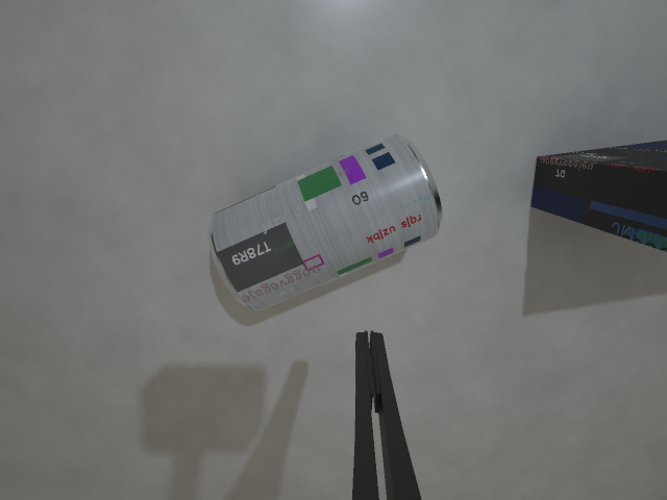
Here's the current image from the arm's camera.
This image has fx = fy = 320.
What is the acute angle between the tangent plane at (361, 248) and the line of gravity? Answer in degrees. 71°
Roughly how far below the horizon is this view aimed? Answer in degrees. 68°
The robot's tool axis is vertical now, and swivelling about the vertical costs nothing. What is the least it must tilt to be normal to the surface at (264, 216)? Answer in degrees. 48°
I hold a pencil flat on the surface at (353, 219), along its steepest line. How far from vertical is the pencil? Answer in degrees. 79°
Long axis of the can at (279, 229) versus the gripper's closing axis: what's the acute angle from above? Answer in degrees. 22°
